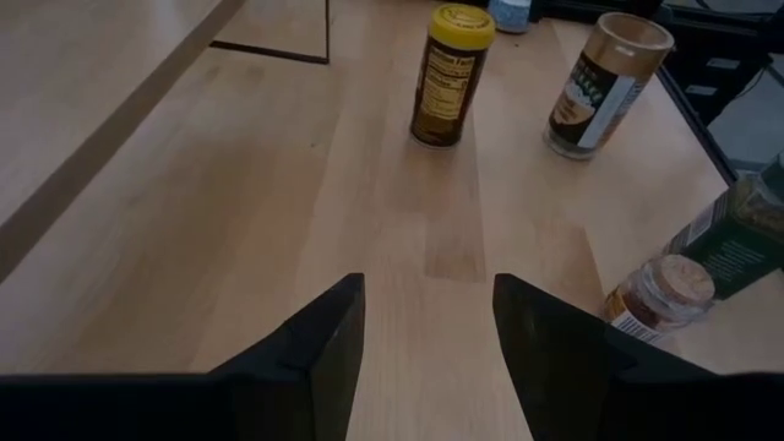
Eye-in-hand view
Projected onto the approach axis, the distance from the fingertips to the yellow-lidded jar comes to 229mm.
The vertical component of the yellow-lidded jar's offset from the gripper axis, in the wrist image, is 59mm up.
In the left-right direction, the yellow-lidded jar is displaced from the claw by 30mm right.
